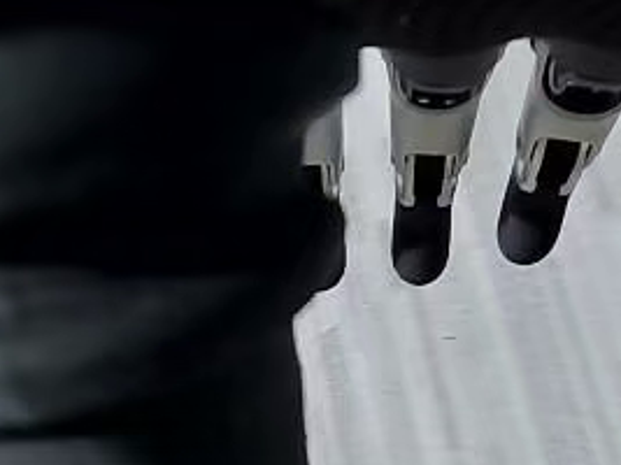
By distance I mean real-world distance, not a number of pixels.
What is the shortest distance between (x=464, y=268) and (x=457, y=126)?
1.895 ft

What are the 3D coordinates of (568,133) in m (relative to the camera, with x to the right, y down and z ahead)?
(0.049, -0.019, 0.136)

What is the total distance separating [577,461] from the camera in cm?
56.6

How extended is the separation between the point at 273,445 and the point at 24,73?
0.036 metres

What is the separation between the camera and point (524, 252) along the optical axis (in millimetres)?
184

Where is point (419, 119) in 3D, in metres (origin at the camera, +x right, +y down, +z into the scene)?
(0.022, -0.022, 0.147)

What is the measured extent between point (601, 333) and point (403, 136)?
0.501 meters

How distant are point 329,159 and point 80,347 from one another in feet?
0.225

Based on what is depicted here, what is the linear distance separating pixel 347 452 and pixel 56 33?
764 mm

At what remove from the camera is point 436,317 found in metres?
0.726

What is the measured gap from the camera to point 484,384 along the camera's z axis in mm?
658

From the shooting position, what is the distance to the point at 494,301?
2.224 feet

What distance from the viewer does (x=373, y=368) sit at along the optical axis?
0.770m

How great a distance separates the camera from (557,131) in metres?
0.135

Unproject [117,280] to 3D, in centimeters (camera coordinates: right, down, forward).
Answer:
(-1.5, 0.4, 5.5)

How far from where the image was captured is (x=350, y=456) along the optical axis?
763mm

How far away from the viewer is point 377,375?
764mm

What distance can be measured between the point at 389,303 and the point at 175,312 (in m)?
0.730
